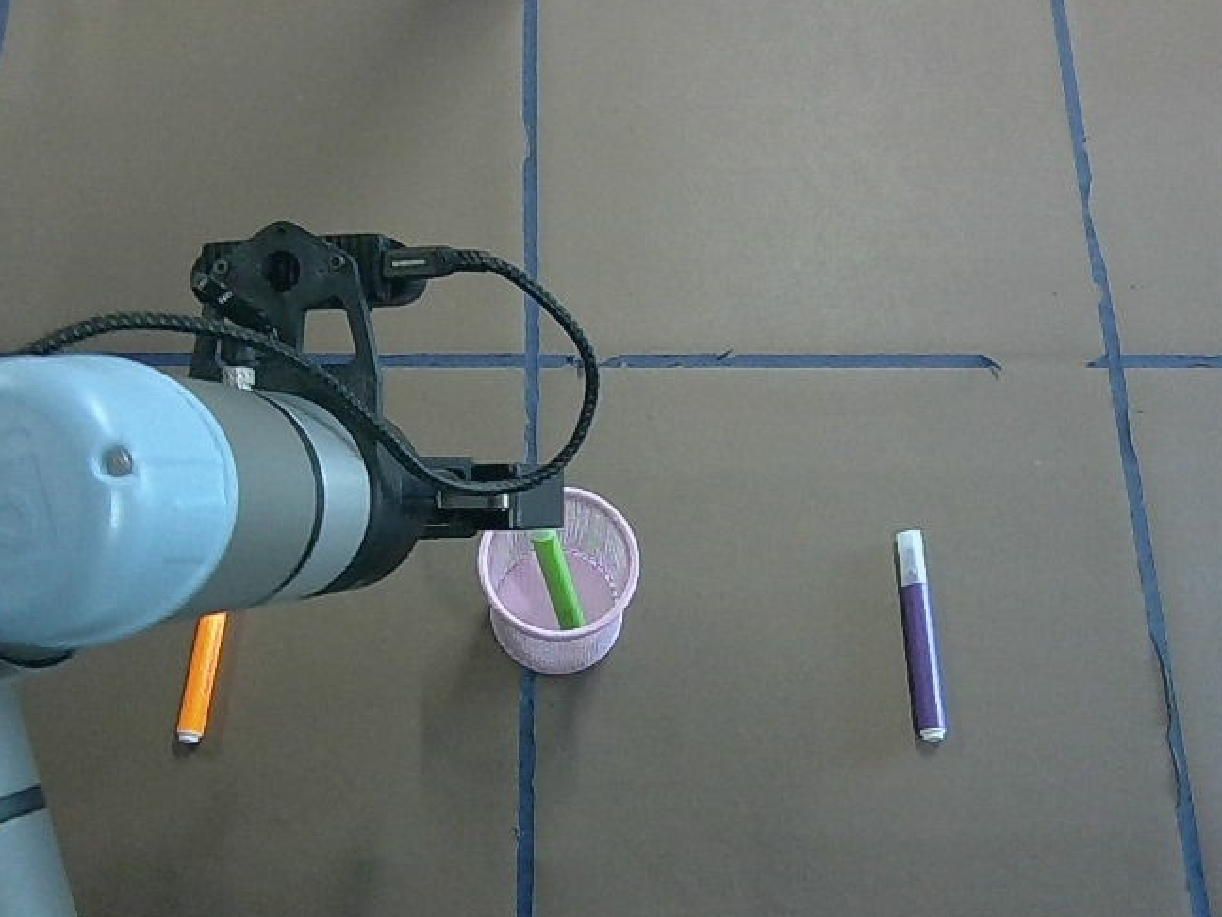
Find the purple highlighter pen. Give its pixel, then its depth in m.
(923, 648), 0.817 m
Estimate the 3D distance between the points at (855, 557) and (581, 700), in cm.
20.0
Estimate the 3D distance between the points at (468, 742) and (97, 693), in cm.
23.2
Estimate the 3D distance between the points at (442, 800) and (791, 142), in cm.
53.5
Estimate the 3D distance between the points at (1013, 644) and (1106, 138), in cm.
40.2
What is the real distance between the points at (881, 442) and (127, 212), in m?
0.549
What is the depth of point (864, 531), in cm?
85.6
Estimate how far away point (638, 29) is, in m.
0.994
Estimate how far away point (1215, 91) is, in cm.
98.1
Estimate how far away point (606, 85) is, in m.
0.983
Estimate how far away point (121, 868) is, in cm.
77.6
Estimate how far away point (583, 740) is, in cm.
80.6
